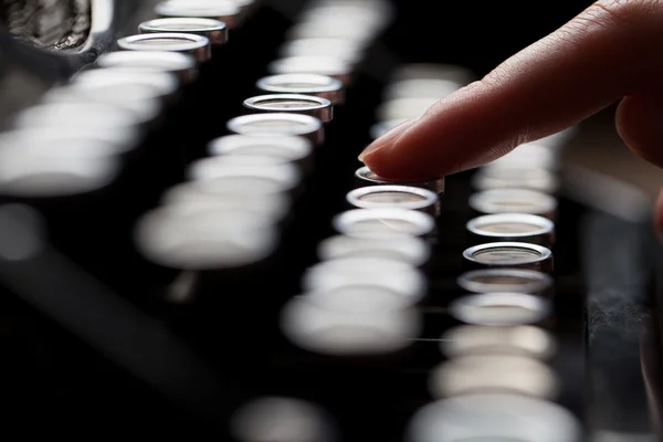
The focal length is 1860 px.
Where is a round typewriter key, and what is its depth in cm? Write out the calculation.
Position in the image: (204, 238)
Opposite edges: (136, 235), (277, 240)
Size in pixels = √((277 − 136)² + (240 − 235)²) = 141 px
Real size ≈ 1.4 cm
Distance = focal length × real size ÷ size in pixels = 1860 × 1.4 ÷ 141 = 18.5 cm
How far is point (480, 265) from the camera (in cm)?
21.0
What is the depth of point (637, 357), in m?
0.208
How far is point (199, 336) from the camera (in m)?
0.179
